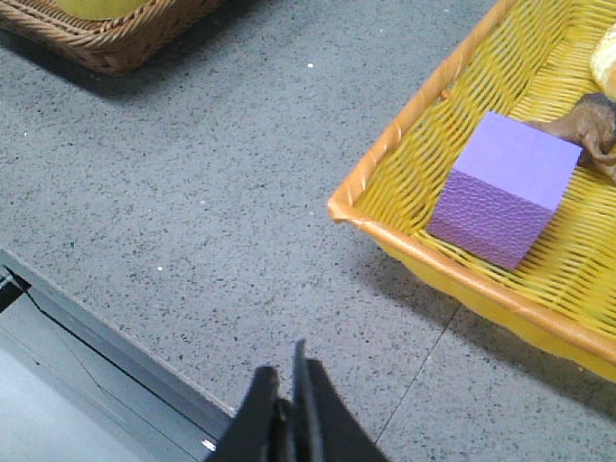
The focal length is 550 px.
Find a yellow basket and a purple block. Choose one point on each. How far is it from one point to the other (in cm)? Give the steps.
Yellow basket: at (570, 301), depth ≈ 33.6 cm
Purple block: at (509, 179), depth ≈ 31.0 cm
Gap in the image plane ≈ 8.5 cm
Depth gap = 33.6 - 31.0 = 2.6 cm
Straight-line distance = sqrt(gap in the image plane^2 + depth gap^2) = sqrt(8.5^2 + 2.6^2) = 8.9 cm
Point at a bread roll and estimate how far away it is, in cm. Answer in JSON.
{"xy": [615, 64], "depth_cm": 41.9}
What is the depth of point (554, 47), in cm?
47.8
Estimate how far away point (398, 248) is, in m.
0.29
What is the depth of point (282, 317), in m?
0.35
